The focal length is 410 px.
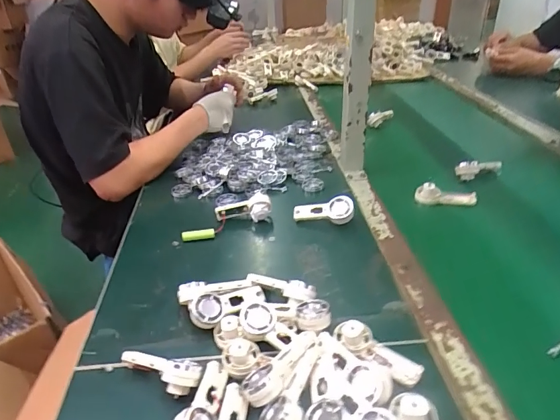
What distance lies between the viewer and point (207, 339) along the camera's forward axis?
18.78 inches

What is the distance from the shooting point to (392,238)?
63.5cm

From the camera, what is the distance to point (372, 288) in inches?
21.47

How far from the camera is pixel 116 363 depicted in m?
0.448

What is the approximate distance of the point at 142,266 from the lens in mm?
592

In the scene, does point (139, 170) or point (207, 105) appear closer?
point (139, 170)

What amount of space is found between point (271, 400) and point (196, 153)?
0.607 metres

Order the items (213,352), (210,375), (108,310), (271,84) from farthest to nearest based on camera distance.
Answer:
(271,84) → (108,310) → (213,352) → (210,375)

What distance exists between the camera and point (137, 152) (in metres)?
0.748

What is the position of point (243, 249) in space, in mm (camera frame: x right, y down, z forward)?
(-56, 59, 620)

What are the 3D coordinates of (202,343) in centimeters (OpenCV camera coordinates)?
(-9.1, 15.5, 47.2)

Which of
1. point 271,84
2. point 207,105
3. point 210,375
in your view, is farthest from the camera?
point 271,84

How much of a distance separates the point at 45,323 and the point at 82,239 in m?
0.233

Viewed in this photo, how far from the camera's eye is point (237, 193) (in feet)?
2.433

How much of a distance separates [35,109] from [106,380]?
0.569 m

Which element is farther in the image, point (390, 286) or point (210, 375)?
point (390, 286)

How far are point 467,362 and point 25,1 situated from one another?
282.5 centimetres

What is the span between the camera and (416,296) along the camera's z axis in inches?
20.99

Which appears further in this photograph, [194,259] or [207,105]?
[207,105]

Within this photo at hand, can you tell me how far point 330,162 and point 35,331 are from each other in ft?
2.783

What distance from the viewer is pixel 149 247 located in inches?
24.56

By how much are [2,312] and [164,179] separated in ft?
3.290

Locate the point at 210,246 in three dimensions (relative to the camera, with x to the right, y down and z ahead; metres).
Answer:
(-0.108, 0.057, 0.634)
